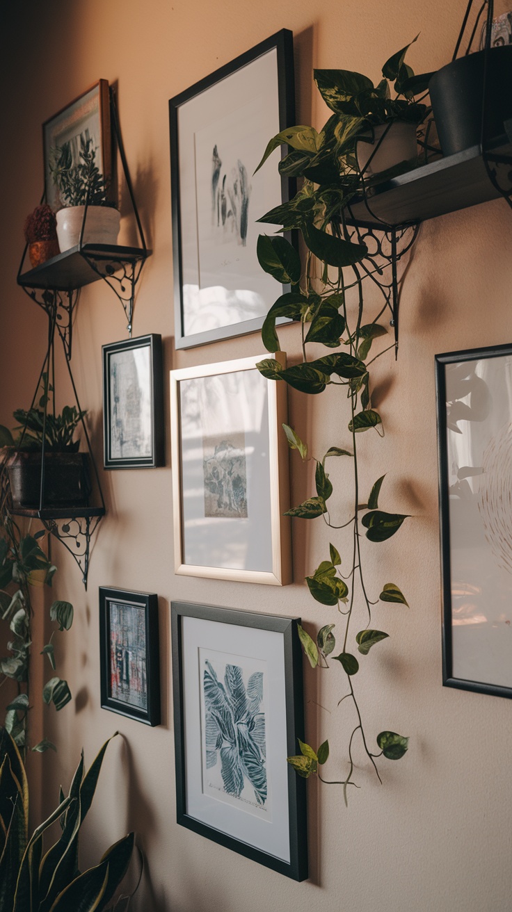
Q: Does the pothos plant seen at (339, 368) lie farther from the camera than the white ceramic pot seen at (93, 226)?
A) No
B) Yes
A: A)
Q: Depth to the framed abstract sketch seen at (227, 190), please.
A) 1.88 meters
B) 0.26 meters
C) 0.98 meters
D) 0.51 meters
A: A)
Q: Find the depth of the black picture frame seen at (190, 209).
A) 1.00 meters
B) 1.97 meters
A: B)
